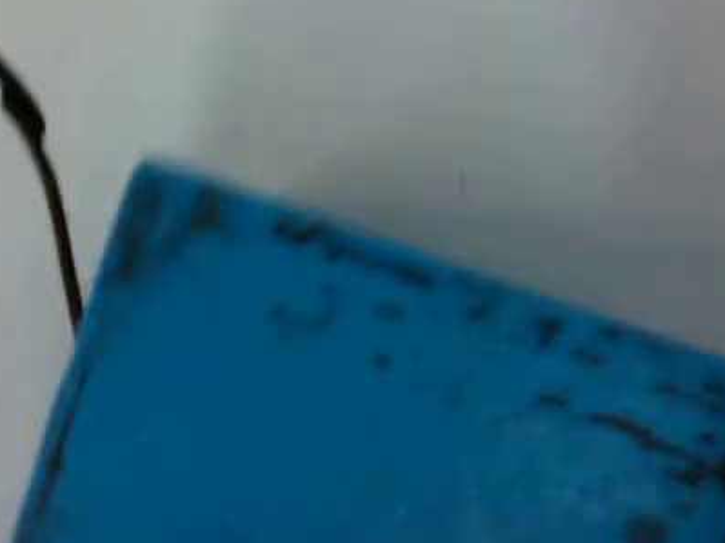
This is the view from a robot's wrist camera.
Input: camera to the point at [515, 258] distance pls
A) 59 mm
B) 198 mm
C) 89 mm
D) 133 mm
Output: D
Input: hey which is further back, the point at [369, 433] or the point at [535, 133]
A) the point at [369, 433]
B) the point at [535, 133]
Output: B
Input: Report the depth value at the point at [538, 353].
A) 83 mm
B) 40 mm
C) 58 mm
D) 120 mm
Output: A
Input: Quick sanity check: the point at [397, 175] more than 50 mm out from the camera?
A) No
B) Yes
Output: B
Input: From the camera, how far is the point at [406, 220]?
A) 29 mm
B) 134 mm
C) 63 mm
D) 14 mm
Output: B
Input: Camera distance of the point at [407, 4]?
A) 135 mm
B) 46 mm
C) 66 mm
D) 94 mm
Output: A
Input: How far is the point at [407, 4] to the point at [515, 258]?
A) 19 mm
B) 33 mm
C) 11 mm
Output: B
